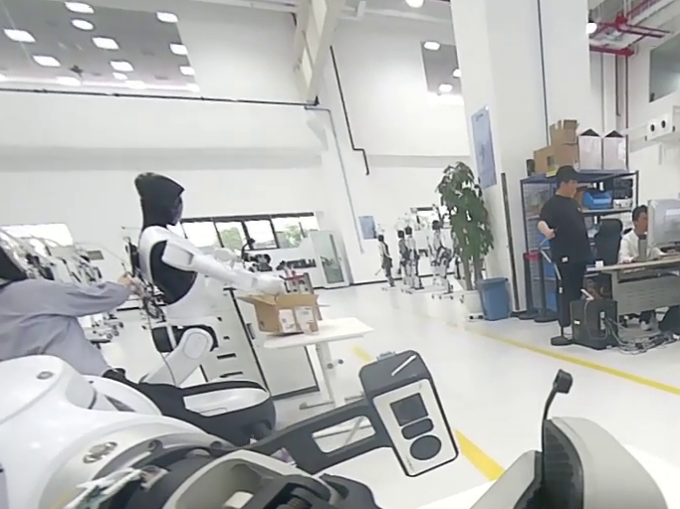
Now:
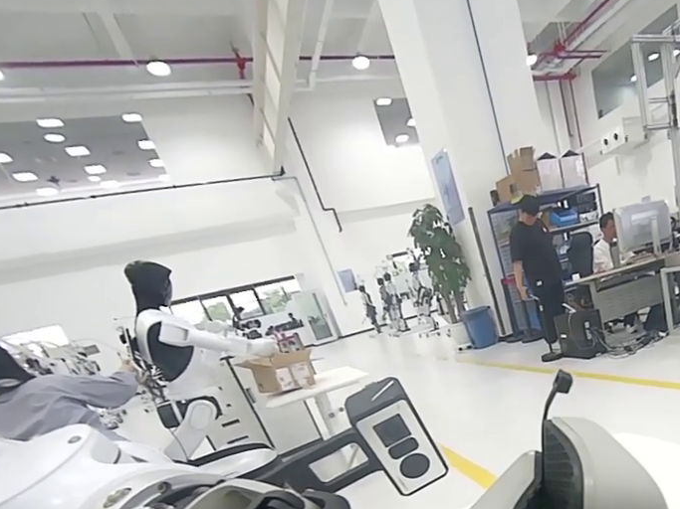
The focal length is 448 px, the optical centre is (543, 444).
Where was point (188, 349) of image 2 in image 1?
[191, 274]
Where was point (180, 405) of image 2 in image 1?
[176, 330]
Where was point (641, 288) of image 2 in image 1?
[663, 286]
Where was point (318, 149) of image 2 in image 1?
[356, 84]
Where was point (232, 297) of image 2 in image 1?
[247, 225]
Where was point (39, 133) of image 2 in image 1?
[66, 17]
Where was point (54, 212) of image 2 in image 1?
[73, 104]
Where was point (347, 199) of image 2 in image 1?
[379, 142]
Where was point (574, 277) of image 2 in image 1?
[598, 264]
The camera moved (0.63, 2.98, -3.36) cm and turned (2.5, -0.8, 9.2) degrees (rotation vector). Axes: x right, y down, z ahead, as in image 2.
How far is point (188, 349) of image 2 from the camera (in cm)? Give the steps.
Match in image 1: (191, 274)
Lens distortion: small
With the camera's turn undone = (191, 274) rotated by (-2.5, 0.8, -9.2) degrees = (185, 354)
Parallax in y = 354 - 349 = 5 px, too small to triangulate
Depth ≈ 244.2 cm
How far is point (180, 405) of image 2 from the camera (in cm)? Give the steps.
Match in image 1: (176, 330)
Lens distortion: small
With the camera's turn undone = (176, 330) rotated by (-2.5, 0.8, -9.2) degrees = (177, 410)
Parallax in y = 410 - 405 = 5 px, too small to triangulate
Depth ≈ 261.9 cm
